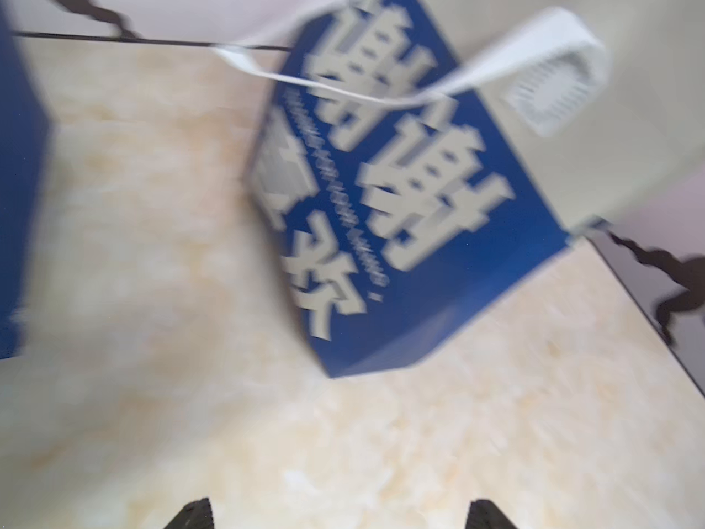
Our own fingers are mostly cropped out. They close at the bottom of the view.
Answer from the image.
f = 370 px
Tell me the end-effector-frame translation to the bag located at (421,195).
Right by 4.4 cm, up by 5.3 cm, forward by 13.3 cm
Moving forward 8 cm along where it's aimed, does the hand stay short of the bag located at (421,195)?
Yes
